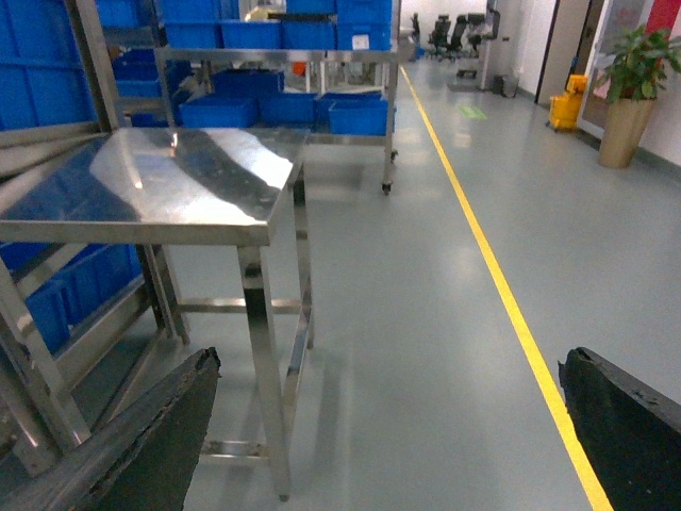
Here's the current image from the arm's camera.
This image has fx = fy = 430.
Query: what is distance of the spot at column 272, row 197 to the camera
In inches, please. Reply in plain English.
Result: The estimated depth of the spot at column 272, row 197 from the camera is 29.9 inches.
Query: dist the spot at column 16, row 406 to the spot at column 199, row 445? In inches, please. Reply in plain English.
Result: Straight-line distance, the spot at column 16, row 406 to the spot at column 199, row 445: 40.3 inches.
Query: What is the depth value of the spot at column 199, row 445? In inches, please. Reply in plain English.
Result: The spot at column 199, row 445 sits 3.6 inches from the camera.
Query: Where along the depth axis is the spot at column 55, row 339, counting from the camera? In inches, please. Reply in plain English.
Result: The picture puts the spot at column 55, row 339 at a depth of 43.5 inches.
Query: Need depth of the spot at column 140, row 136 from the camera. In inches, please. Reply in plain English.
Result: From the viewpoint of this photo, the spot at column 140, row 136 is 44.8 inches away.
